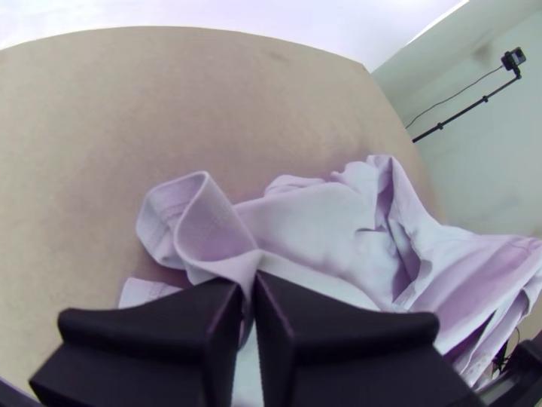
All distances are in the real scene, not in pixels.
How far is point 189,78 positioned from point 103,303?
17.8 centimetres

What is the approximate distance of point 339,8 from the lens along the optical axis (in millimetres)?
317

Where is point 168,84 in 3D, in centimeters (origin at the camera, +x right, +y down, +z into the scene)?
(-7.7, -9.3, 17.6)

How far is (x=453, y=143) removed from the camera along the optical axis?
1.169m

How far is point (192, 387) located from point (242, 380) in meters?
0.118

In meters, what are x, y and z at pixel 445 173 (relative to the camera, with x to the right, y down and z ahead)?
(1.057, -0.180, 1.308)

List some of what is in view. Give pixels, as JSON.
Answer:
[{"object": "t-shirt", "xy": [310, 226]}]

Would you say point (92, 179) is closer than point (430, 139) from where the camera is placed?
Yes

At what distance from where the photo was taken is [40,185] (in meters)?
0.101

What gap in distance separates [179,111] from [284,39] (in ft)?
0.828

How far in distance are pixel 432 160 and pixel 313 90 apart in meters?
1.363

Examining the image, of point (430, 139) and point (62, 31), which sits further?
point (430, 139)

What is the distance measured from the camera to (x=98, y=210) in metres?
0.120

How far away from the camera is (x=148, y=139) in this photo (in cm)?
15.2

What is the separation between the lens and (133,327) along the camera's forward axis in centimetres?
3.8

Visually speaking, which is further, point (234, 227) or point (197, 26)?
point (197, 26)

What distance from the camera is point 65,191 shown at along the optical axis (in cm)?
11.0

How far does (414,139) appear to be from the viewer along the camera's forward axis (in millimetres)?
1255
